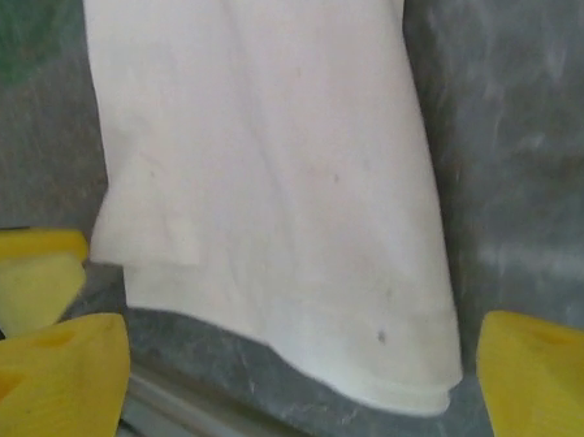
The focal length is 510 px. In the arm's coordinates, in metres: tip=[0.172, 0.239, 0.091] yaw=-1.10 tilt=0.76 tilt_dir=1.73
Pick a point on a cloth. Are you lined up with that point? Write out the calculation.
Cloth: at (271, 210)
Spot straight below the gripper: (478, 216)
Offset right in the picture ~ -0.073 m
Offset up in the picture ~ -0.012 m
Picture right, in the arm's axes = (cos(yaw), sin(yaw)) = (cos(-1.10), sin(-1.10)) = (0.454, -0.891)
Picture up, in the arm's axes = (-sin(yaw), cos(yaw)) = (0.891, 0.454)
Move = offset right * picture right + offset up * picture up = -0.073 * (0.454, -0.891) + (-0.012) * (0.891, 0.454) = (-0.044, 0.060) m
Target = tip + move = (0.172, 0.239) + (-0.044, 0.060) = (0.128, 0.299) m
Length of the move = sqrt((-0.044)**2 + 0.060**2) = 0.074 m
Lined up (within 0.02 m)? 0.074 >= 0.02, so no
